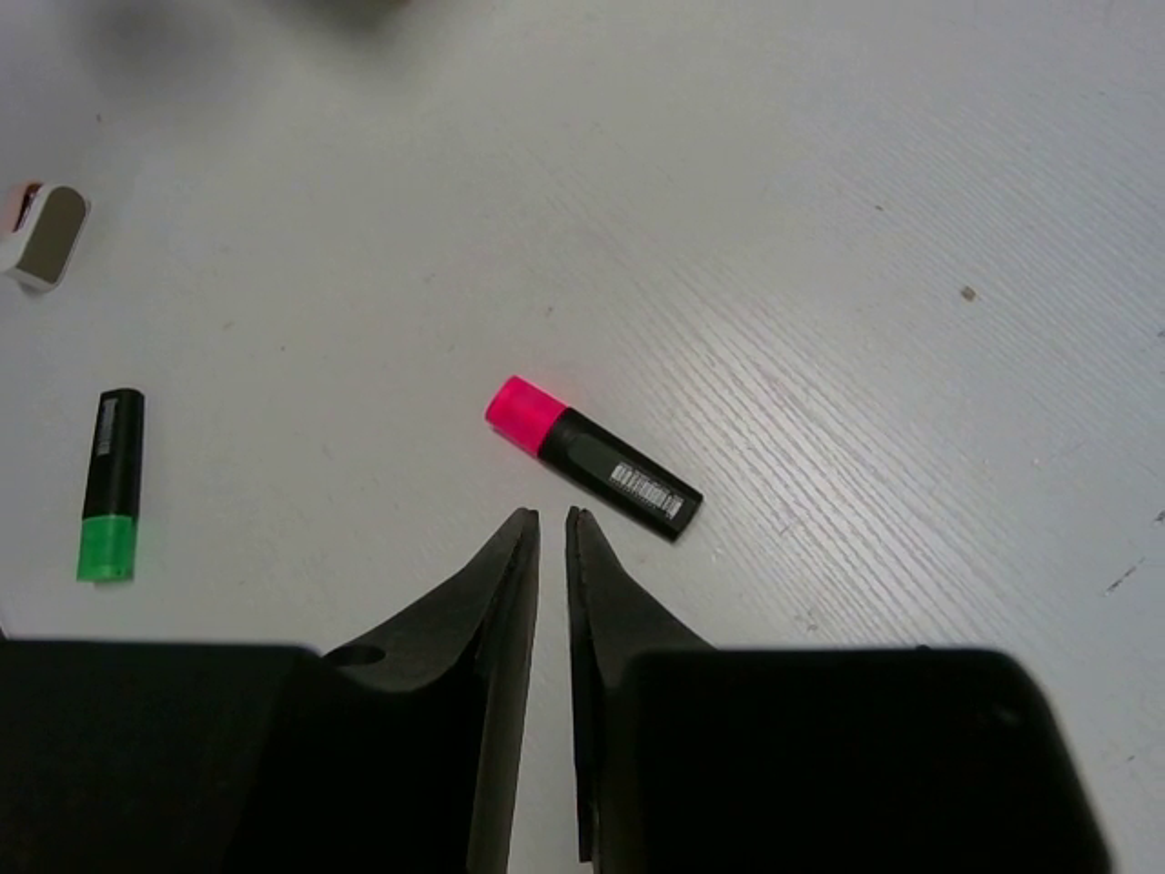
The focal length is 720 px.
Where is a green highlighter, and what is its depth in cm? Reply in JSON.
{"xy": [115, 459], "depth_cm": 38.0}
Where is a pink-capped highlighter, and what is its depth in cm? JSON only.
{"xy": [539, 423], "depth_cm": 32.2}
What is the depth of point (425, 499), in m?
0.345
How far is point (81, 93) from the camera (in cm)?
47.4
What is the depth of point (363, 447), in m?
0.360
